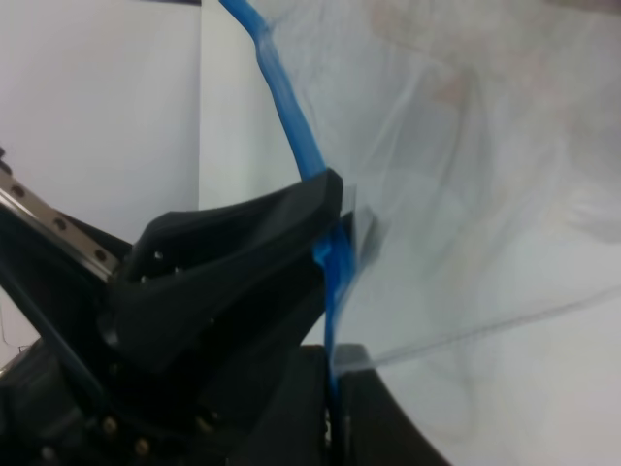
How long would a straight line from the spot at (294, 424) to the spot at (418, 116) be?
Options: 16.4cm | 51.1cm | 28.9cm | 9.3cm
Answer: 28.9cm
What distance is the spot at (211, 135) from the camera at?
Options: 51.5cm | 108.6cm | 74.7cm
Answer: 74.7cm
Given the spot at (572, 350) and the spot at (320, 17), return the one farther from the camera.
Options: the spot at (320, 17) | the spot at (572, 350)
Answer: the spot at (320, 17)
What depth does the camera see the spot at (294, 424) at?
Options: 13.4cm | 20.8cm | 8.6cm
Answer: 8.6cm
